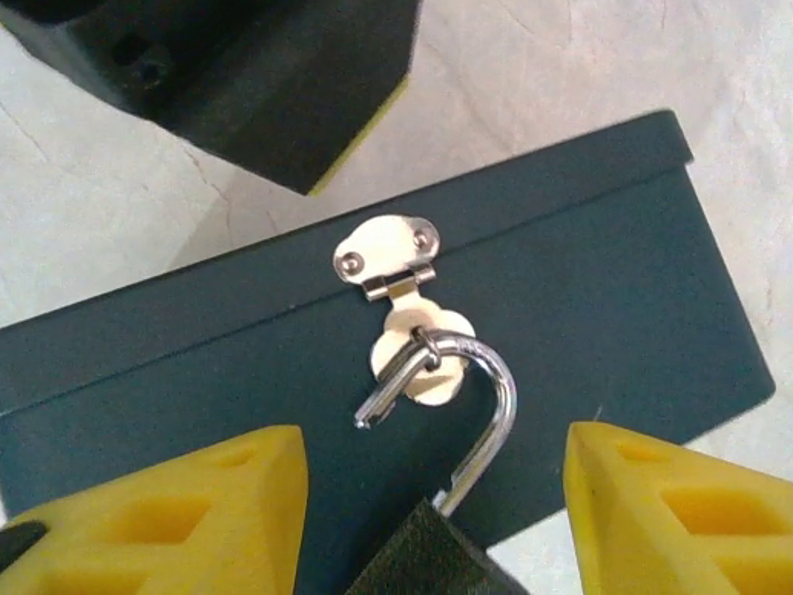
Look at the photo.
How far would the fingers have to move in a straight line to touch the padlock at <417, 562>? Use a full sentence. From the end effector fingertips to the padlock at <417, 562> it is 31 millimeters.
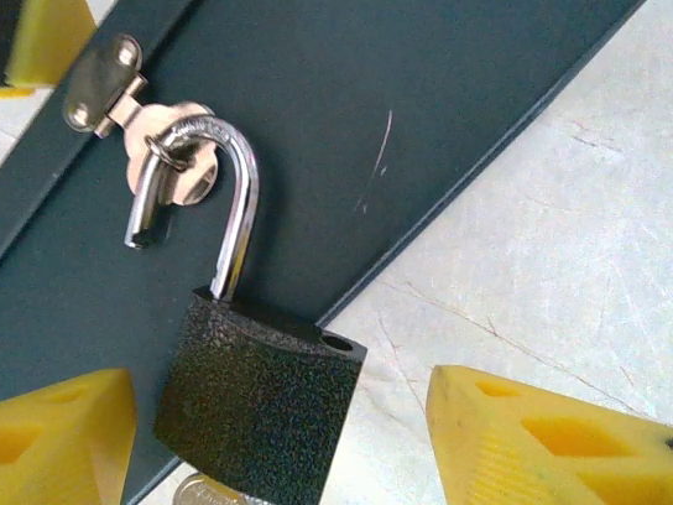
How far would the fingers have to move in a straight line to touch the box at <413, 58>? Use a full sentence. From the end effector fingertips to the box at <413, 58> it is 66 millimeters.
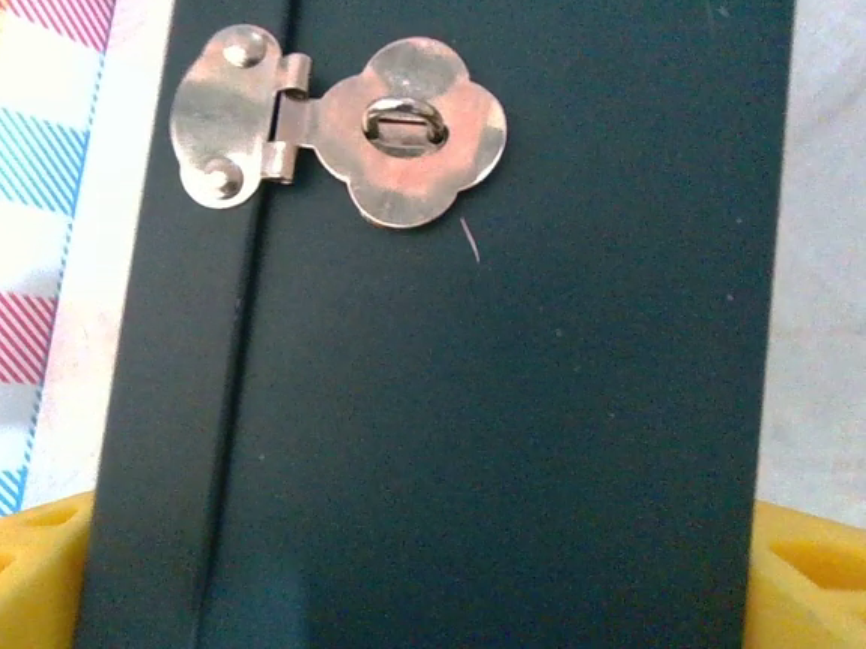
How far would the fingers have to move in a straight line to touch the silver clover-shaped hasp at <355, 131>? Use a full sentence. From the end effector fingertips to the silver clover-shaped hasp at <355, 131> it is 58 millimeters.
